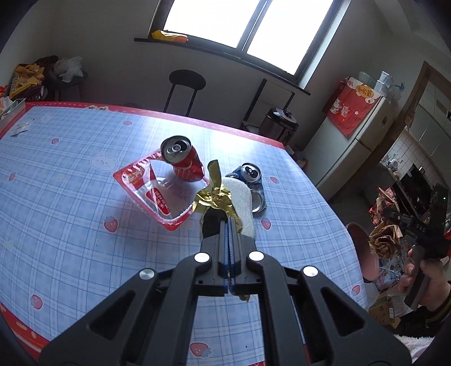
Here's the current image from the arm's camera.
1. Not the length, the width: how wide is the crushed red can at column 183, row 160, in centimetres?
4.6 centimetres
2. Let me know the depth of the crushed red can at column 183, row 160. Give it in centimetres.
27.0 centimetres
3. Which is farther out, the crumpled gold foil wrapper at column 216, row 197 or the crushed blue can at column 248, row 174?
the crushed blue can
